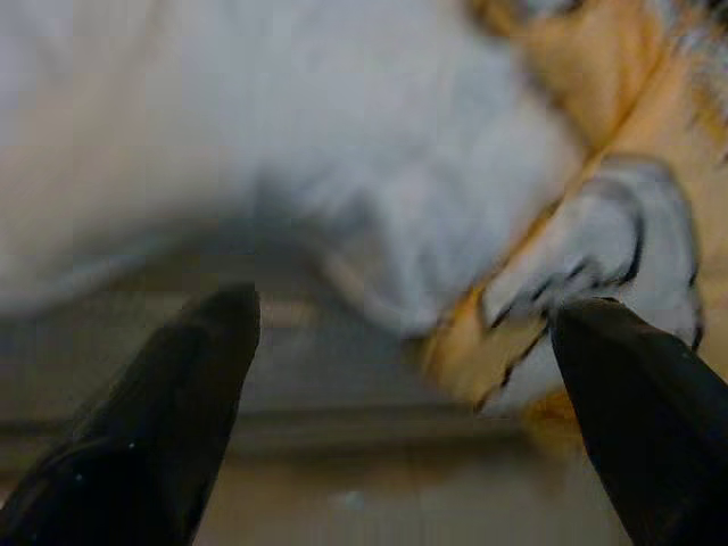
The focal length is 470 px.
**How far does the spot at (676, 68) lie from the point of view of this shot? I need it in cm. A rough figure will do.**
31 centimetres, roughly.

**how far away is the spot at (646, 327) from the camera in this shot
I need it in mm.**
Close to 79 millimetres.

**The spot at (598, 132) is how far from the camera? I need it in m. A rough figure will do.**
It's roughly 0.30 metres from the lens.

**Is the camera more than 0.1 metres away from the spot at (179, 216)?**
yes

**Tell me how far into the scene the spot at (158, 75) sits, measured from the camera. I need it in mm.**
Its depth is about 179 millimetres.

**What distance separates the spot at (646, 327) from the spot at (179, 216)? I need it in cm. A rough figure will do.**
About 17 centimetres apart.

